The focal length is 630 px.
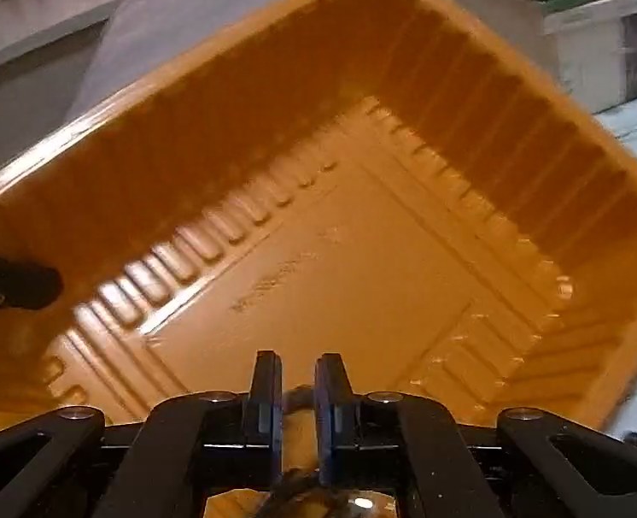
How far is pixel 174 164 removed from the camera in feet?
0.84

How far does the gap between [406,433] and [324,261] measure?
0.637 ft

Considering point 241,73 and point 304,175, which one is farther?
point 304,175

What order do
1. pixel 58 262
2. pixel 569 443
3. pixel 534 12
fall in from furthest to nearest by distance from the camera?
pixel 534 12 > pixel 58 262 > pixel 569 443

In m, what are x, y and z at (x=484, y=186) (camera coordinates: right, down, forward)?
(0.083, -0.035, 0.311)

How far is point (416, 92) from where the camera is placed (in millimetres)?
310

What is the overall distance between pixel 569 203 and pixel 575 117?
0.04m

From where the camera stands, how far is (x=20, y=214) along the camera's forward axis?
0.693 ft

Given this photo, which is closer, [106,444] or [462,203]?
[106,444]

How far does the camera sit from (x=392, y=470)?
91mm

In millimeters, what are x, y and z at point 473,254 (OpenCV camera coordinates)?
(74, -2, 299)

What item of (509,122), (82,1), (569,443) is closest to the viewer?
(569,443)

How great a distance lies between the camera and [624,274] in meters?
0.27

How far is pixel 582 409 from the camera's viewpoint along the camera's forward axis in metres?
0.21

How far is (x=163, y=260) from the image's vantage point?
10.38 inches

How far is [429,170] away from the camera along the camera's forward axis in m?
0.31

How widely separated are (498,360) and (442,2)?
0.17 meters

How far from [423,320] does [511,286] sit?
5.0 cm

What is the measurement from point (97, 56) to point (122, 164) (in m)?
0.66

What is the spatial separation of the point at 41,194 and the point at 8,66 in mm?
1191

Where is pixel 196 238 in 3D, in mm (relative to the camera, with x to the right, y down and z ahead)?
(-52, -8, 270)

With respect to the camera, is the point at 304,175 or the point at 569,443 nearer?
the point at 569,443

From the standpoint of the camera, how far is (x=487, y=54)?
0.28 metres
